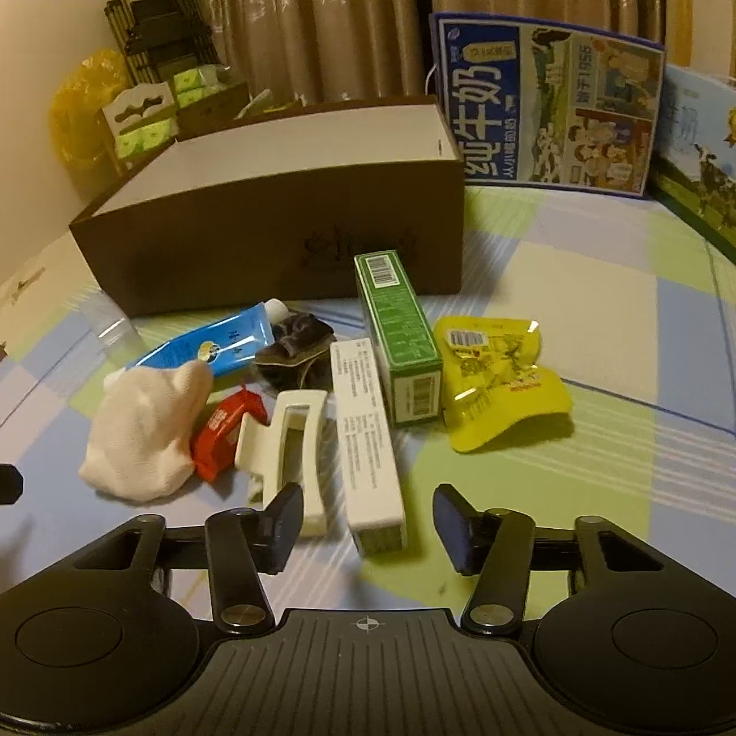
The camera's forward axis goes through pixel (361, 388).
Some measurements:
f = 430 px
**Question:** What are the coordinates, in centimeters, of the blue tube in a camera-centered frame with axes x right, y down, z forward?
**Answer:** (-10.3, -3.6, 30.1)

